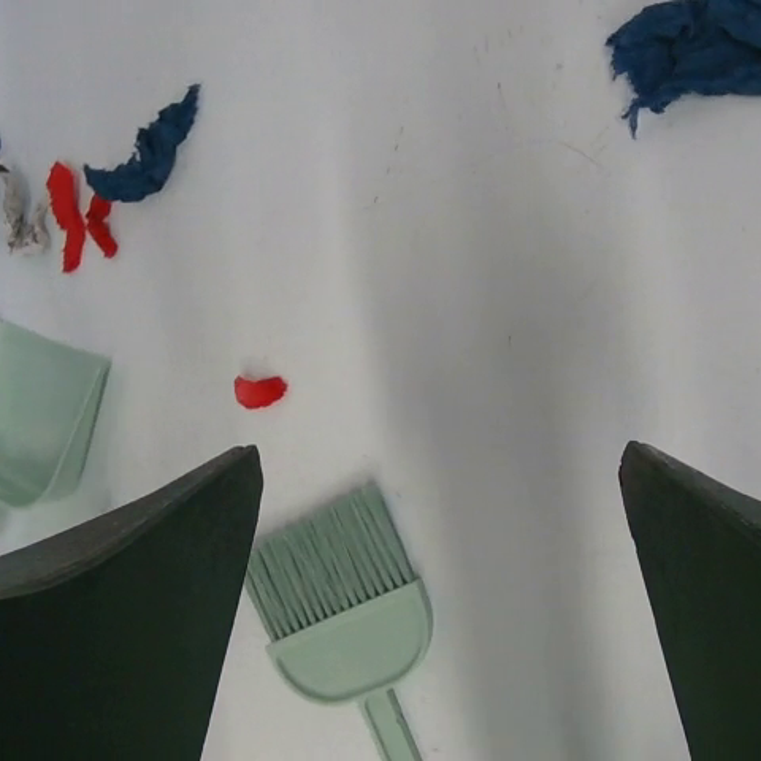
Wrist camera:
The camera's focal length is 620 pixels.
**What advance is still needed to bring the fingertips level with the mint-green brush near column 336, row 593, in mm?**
The mint-green brush near column 336, row 593: 63 mm.

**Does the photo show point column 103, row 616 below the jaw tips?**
Yep.

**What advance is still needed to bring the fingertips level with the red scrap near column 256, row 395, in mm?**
The red scrap near column 256, row 395: 171 mm.

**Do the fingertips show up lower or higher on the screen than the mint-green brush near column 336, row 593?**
In the picture, the fingertips appear higher than the mint-green brush near column 336, row 593.

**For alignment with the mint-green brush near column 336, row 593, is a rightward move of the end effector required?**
Nope

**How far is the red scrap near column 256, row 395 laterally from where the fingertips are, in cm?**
12.3 cm to the left to line up with the red scrap near column 256, row 395.

